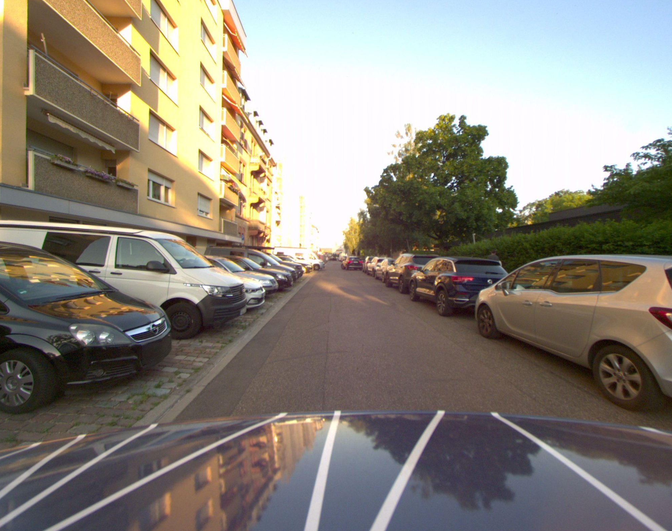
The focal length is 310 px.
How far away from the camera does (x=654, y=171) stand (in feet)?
35.3

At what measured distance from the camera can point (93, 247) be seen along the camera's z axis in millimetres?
5511

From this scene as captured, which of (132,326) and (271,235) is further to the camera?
(271,235)

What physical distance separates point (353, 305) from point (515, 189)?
22.6m

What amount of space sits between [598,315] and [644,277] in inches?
22.4

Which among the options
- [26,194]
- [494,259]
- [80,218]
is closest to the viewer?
[26,194]

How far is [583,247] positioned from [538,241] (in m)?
2.31

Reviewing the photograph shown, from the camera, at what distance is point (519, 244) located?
13.3m

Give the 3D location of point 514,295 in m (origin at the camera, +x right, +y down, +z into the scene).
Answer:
(2.89, 0.48, 4.92)

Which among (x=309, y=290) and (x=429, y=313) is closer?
(x=429, y=313)

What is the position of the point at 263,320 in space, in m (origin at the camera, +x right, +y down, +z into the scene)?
(-1.91, 1.47, 8.23)

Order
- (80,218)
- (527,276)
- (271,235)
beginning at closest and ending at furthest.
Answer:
(527,276), (80,218), (271,235)

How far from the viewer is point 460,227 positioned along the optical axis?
76.4 feet

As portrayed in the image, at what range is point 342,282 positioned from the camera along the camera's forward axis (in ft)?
61.4

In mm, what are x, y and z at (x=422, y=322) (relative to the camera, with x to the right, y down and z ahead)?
(2168, 1412, 7647)

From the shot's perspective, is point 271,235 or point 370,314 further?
point 271,235

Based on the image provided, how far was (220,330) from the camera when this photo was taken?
5.75 meters

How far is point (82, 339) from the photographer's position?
316cm

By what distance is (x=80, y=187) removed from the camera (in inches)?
390

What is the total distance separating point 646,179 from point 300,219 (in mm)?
53215

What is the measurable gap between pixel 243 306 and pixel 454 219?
55.9 ft

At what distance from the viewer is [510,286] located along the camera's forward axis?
505 centimetres

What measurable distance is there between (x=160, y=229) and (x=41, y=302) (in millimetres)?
11468
